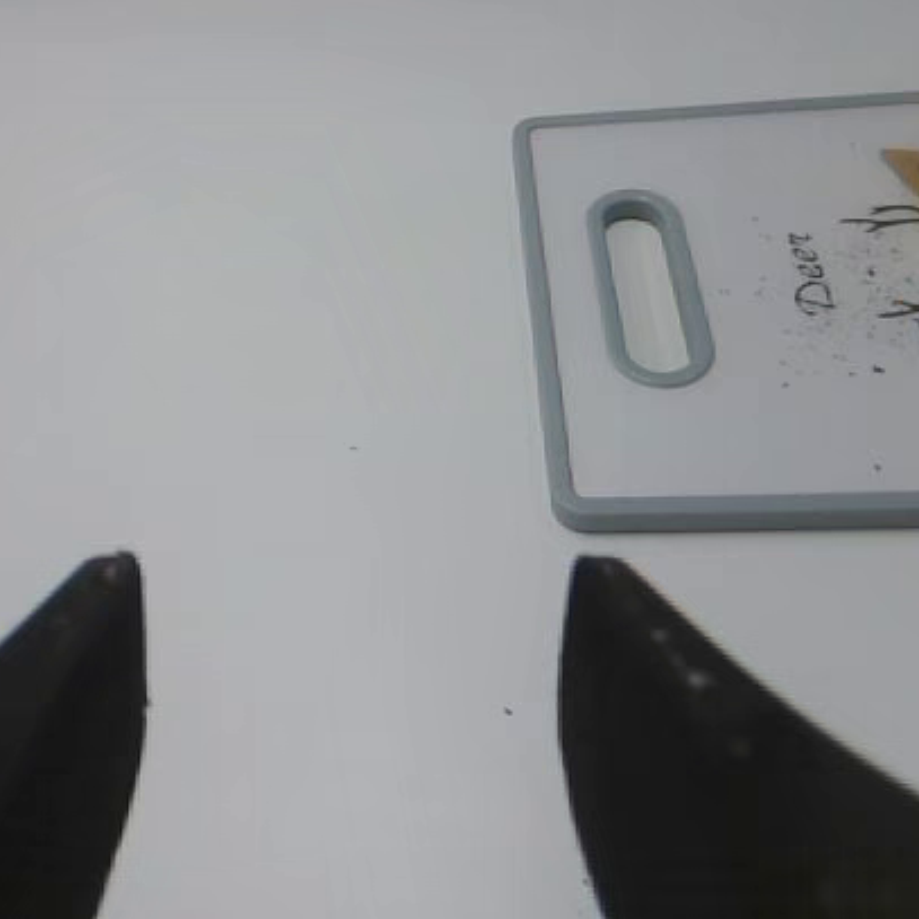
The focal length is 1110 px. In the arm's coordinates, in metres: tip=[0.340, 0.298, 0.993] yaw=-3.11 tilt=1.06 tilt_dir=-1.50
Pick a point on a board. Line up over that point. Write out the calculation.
Board: at (777, 506)
Going straight down, the gripper lands: below the picture
Gap right in the picture ≈ 0.136 m
Gap up in the picture ≈ 0.156 m
Picture right, in the arm's axes = (cos(yaw), sin(yaw)) = (cos(-3.11), sin(-3.11)) = (-1.000, -0.032)
Picture up, in the arm's axes = (-sin(yaw), cos(yaw)) = (0.032, -1.000)
Move = gap right × picture right + gap up × picture up = 0.136 × (-1.000, -0.032) + 0.156 × (0.032, -1.000) = (-0.131, -0.160) m
Target = tip + move = (0.340, 0.298) + (-0.131, -0.160) = (0.209, 0.138) m
Length of the move = √((-0.131)² + (-0.160)²) = 0.207 m
Already lined up (within 0.02 m)? 0.207 ≥ 0.02, so no
